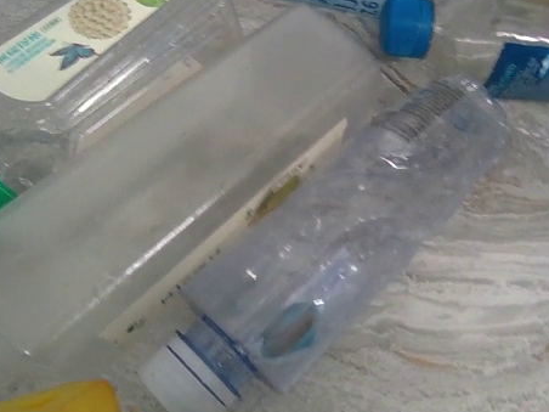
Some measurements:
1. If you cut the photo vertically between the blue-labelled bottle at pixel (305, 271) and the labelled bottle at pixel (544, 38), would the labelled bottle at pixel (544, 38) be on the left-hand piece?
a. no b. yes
a
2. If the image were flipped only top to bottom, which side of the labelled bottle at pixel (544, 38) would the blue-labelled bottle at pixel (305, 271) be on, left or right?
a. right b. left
b
